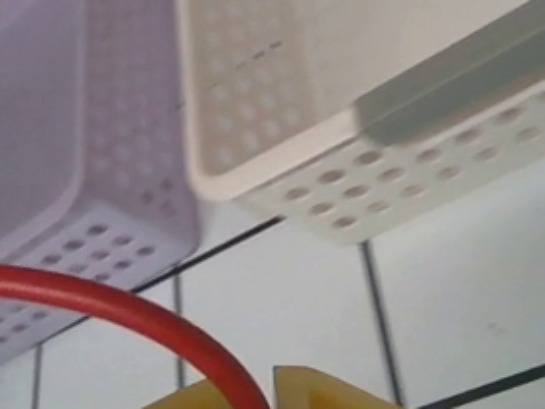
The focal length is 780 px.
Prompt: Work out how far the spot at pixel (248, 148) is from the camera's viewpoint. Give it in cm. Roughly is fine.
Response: Roughly 29 centimeters from the viewpoint.

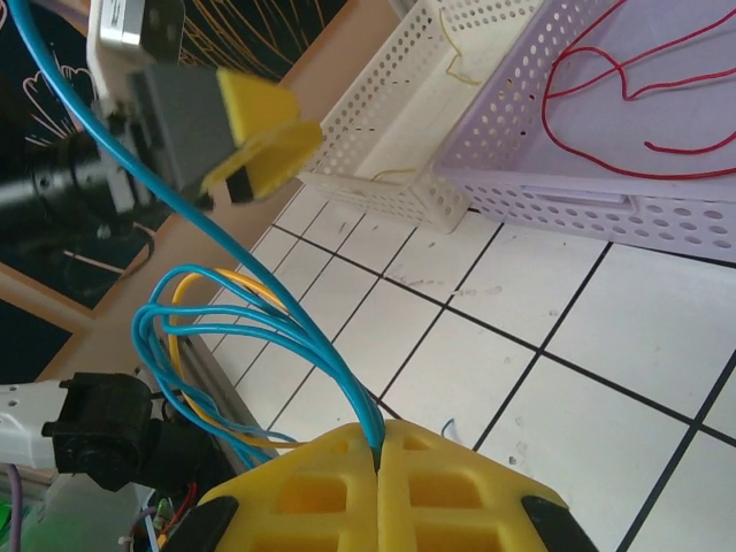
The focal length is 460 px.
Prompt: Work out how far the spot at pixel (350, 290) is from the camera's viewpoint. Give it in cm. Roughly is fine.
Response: Roughly 50 centimeters from the viewpoint.

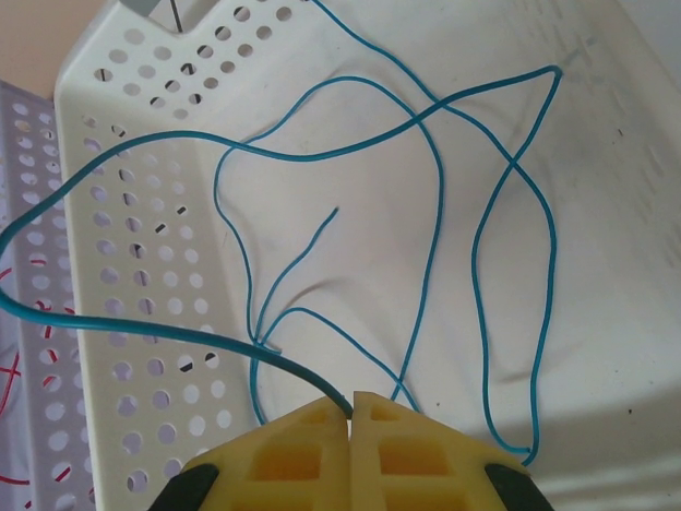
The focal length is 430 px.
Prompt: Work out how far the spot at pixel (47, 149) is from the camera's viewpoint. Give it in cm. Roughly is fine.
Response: Roughly 29 centimeters from the viewpoint.

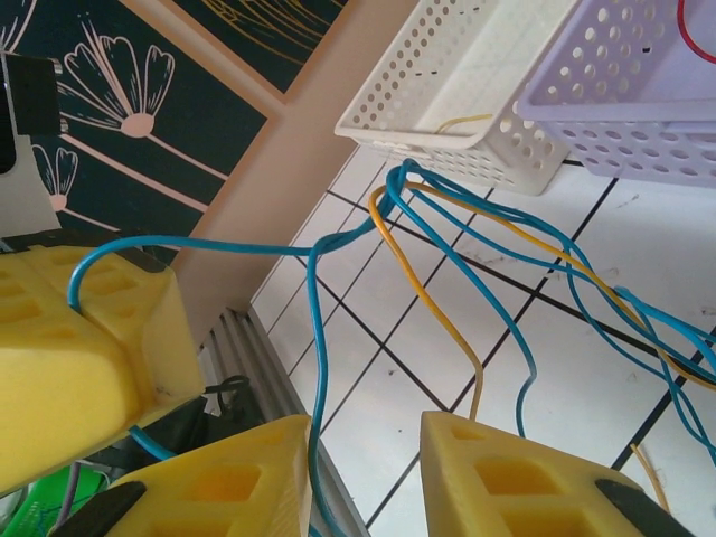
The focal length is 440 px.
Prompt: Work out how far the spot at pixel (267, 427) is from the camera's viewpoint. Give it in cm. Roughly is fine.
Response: Roughly 8 centimeters from the viewpoint.

